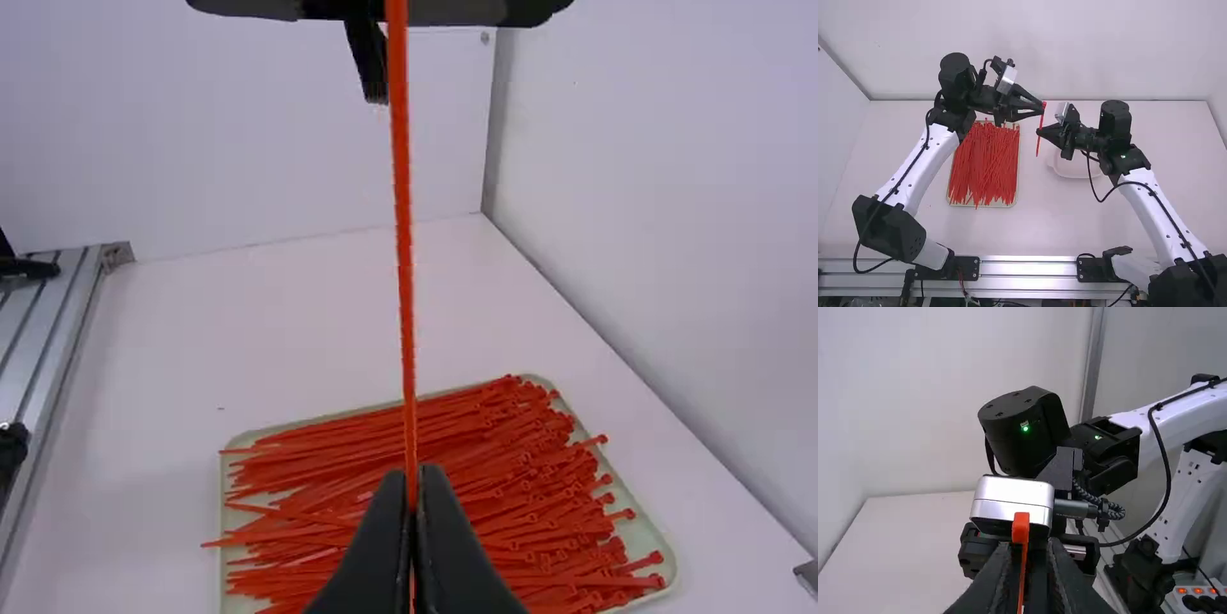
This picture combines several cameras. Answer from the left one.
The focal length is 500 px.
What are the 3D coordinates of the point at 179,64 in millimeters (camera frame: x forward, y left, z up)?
(677, 315, 338)

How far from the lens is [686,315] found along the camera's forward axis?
56.0 centimetres

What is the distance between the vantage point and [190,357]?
63.2cm

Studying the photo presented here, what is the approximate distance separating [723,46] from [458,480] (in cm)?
48.1

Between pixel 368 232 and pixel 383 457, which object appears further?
pixel 368 232

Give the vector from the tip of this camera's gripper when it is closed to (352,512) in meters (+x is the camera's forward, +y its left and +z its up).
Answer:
(0.360, 0.054, -0.147)

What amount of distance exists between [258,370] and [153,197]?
0.355 m

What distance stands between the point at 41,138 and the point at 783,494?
38.46 inches

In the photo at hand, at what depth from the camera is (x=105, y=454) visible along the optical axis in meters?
0.513

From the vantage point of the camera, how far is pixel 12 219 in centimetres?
72.4

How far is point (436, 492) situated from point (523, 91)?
84.2 cm

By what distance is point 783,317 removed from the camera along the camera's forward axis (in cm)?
45.2

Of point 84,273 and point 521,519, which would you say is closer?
point 521,519

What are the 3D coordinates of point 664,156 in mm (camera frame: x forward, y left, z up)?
(553, -283, 174)

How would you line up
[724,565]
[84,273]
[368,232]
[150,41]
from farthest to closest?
1. [368,232]
2. [84,273]
3. [150,41]
4. [724,565]

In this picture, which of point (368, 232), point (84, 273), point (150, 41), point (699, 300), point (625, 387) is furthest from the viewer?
point (368, 232)

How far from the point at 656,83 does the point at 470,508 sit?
49.3 centimetres

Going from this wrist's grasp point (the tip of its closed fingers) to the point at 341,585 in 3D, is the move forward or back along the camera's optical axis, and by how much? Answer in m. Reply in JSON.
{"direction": "back", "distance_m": 0.038}

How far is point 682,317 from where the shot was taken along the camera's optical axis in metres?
0.564

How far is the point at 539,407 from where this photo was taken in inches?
21.98

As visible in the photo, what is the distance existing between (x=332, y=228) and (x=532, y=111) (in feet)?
1.260

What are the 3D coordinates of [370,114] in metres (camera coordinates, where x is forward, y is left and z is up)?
(0.796, 0.064, 0.316)

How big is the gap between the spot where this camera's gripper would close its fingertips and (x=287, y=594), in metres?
0.374

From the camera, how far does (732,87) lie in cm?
46.6

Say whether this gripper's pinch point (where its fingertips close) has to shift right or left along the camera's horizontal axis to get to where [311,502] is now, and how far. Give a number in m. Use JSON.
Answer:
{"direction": "left", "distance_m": 0.093}

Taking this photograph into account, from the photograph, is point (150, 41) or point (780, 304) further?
point (150, 41)

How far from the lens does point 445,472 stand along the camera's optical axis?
19.28 inches
